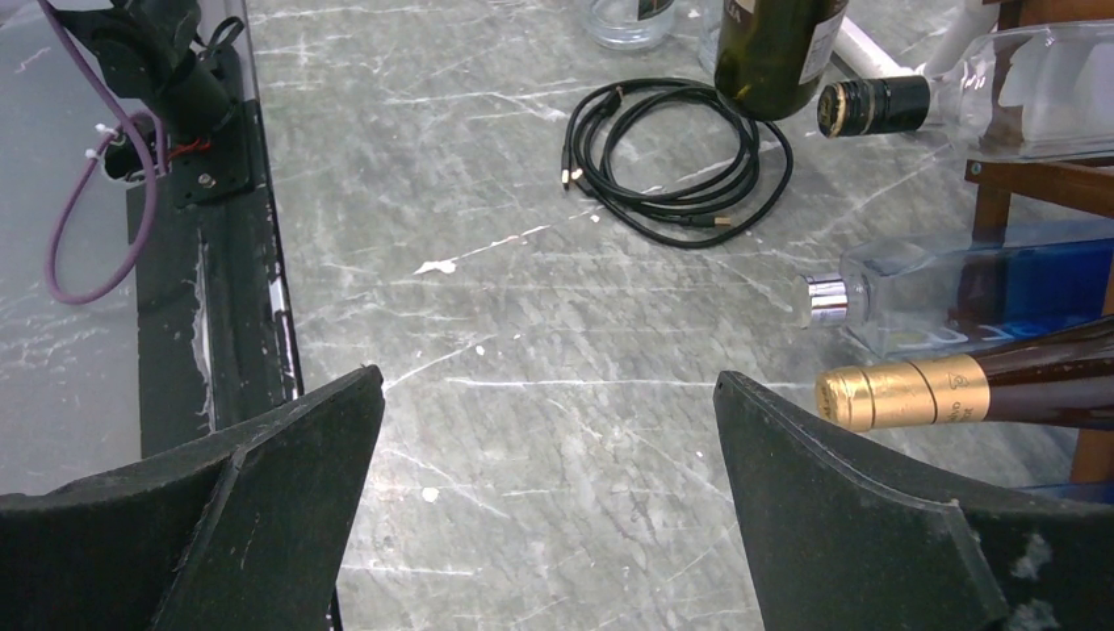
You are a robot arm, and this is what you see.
### Can you work out the 3D position of the dark wine bottle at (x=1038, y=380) relative to the camera? Please use x forward, y left, z up and give the numbers in m.
(0.236, -0.197, -0.028)

